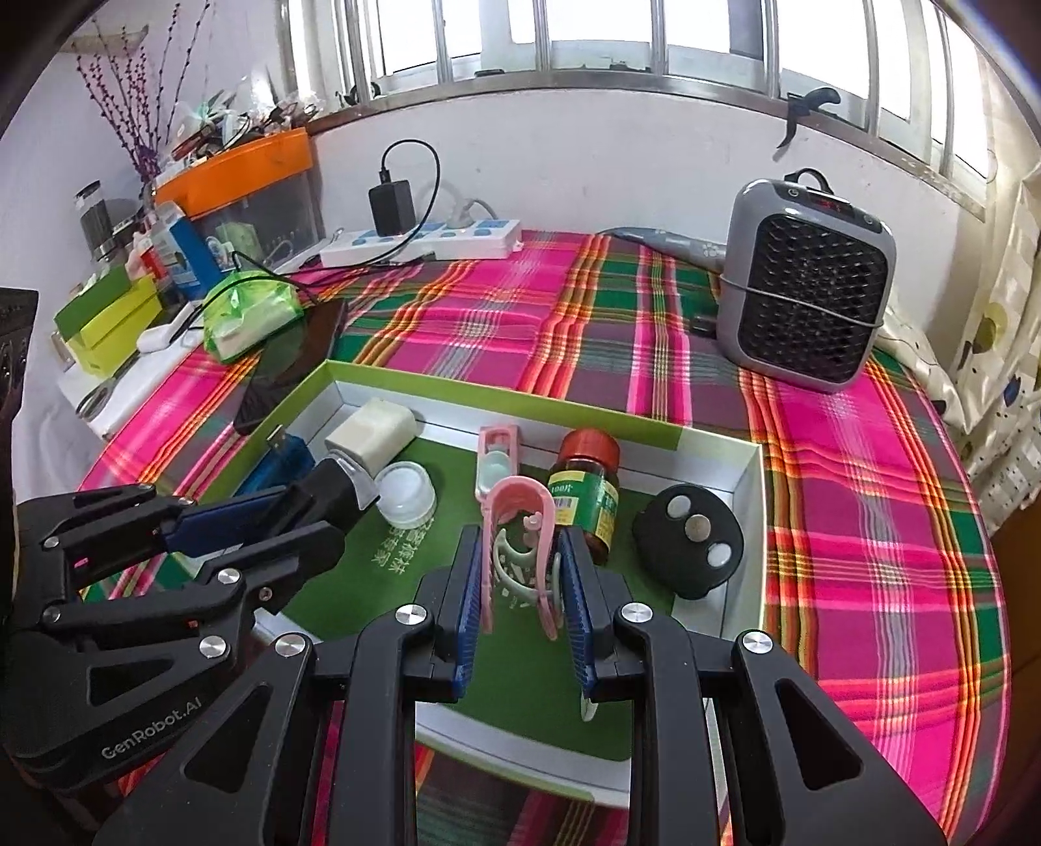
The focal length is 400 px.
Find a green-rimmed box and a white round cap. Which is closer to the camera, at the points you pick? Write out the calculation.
Green-rimmed box: pixel (518, 727), depth ≈ 11.4 cm
White round cap: pixel (406, 504), depth ≈ 16.6 cm
Comparison: 11.4 < 16.6
Answer: green-rimmed box
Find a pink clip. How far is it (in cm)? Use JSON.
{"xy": [514, 494], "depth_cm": 12.3}
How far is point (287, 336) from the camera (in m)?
0.303
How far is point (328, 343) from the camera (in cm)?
28.4
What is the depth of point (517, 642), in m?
0.138
